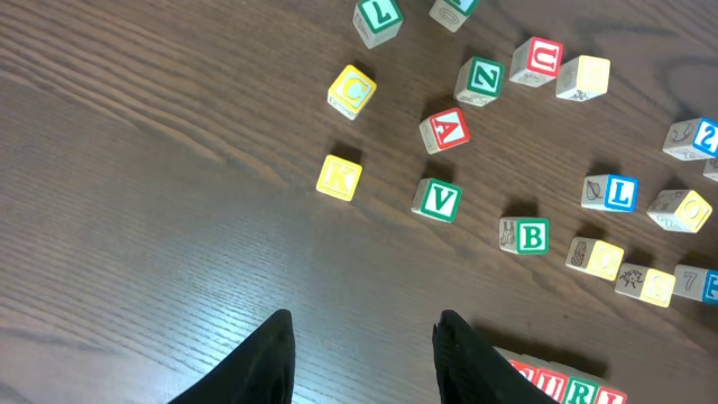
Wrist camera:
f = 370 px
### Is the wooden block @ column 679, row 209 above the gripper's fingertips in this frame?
Yes

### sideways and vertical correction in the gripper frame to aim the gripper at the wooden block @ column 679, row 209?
Right by 0.290 metres; down by 0.078 metres

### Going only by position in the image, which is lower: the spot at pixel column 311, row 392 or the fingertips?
The spot at pixel column 311, row 392

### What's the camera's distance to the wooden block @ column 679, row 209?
0.329 metres

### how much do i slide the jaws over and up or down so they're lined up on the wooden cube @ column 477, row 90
Right by 0.097 metres; up by 0.022 metres

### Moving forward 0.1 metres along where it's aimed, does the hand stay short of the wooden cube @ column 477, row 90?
Yes

